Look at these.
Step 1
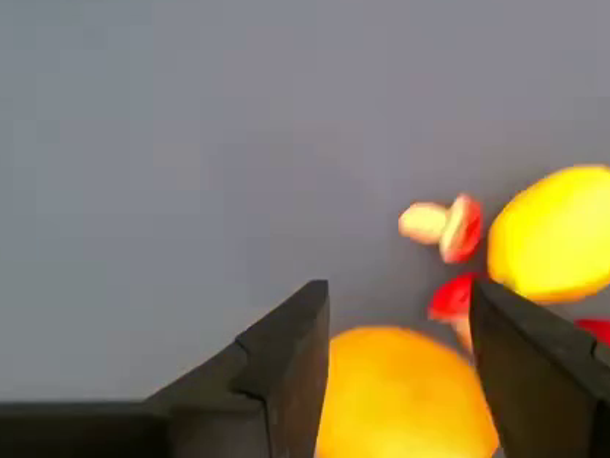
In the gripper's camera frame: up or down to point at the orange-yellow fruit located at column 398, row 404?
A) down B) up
A)
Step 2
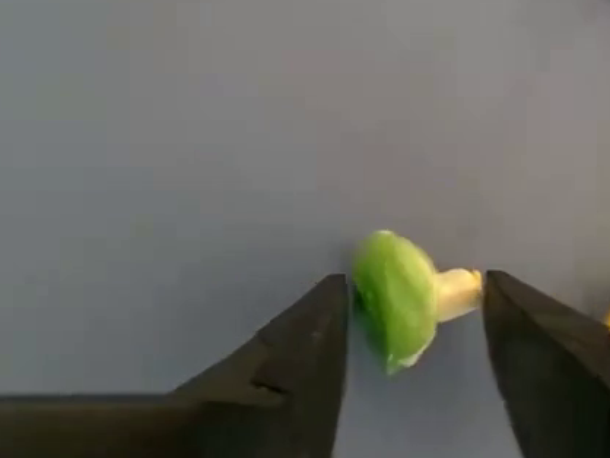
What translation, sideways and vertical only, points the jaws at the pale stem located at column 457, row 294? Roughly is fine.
0.01 m to the right / 0.00 m up
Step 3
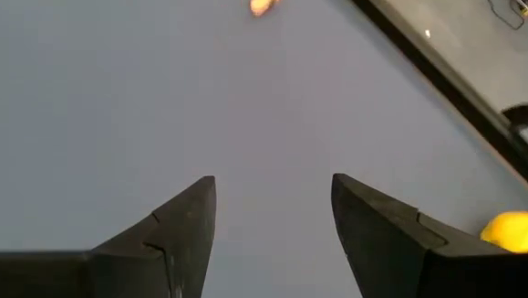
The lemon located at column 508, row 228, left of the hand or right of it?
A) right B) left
A)
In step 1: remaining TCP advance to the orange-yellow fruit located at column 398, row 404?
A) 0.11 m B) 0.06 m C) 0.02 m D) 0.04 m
D)
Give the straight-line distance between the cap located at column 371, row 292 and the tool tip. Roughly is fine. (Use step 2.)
0.01 m
